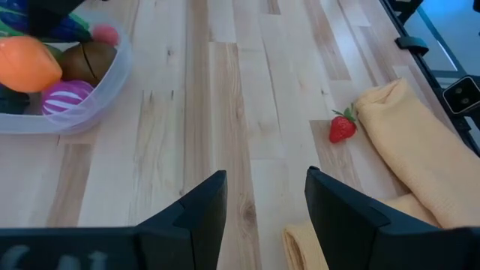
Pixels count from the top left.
Which vertical edge of the picture, left or right, is nearest to the small red toy strawberry located at (342, 128)? -> Right
From the camera's view, which side of the gripper is the small red toy strawberry located at (342, 128) on, left or right? -> Right
